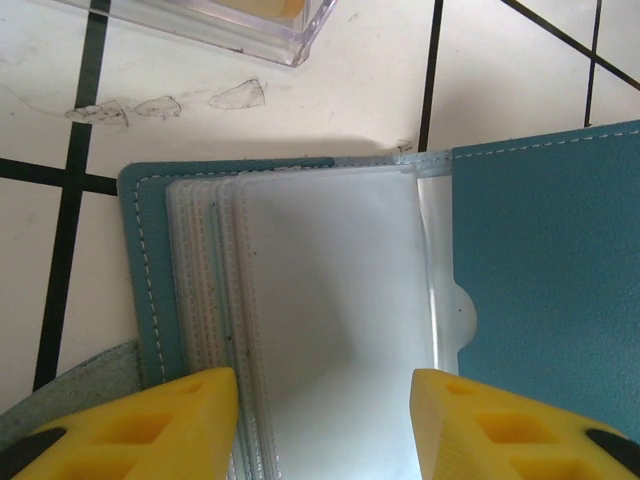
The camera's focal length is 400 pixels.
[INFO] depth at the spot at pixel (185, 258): 0.09 m
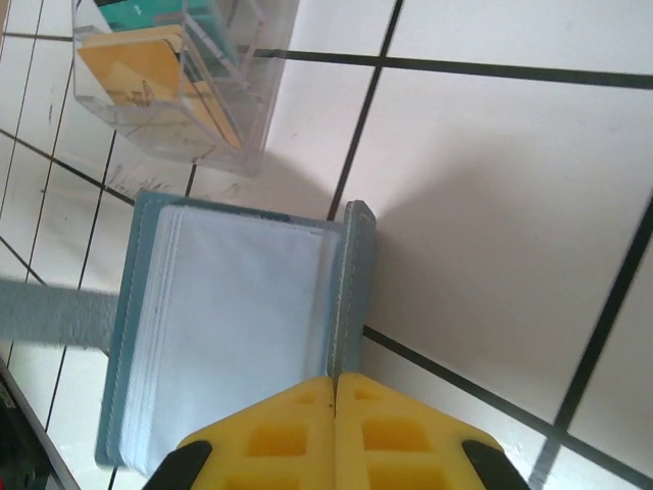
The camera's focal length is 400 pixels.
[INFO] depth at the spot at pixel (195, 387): 0.14 m
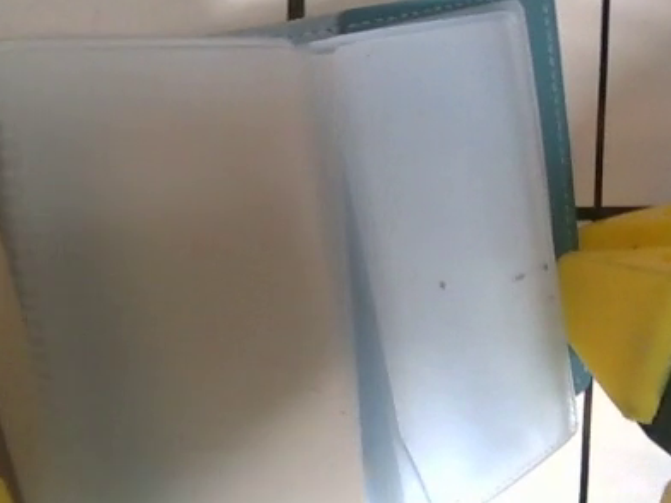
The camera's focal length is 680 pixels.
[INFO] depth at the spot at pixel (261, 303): 0.11 m
